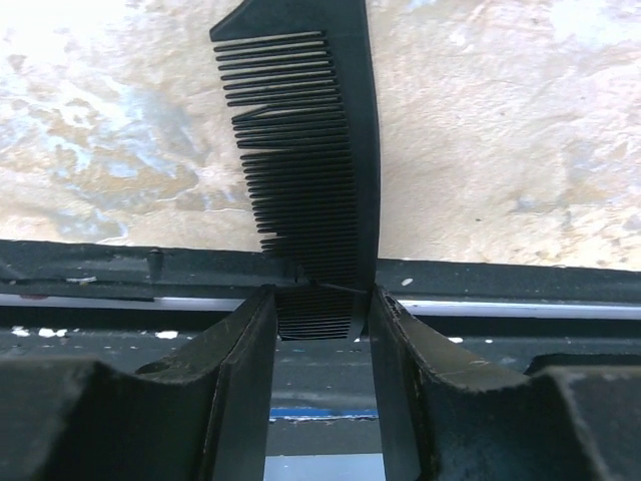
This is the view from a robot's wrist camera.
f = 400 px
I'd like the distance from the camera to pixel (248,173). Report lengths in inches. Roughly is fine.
4 inches

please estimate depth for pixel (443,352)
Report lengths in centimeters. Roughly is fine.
8 centimeters

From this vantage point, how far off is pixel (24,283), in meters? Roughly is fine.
0.13 meters

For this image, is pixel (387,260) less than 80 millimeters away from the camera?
no

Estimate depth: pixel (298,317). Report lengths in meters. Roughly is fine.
0.14 meters

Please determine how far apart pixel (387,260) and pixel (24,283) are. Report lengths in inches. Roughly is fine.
5 inches

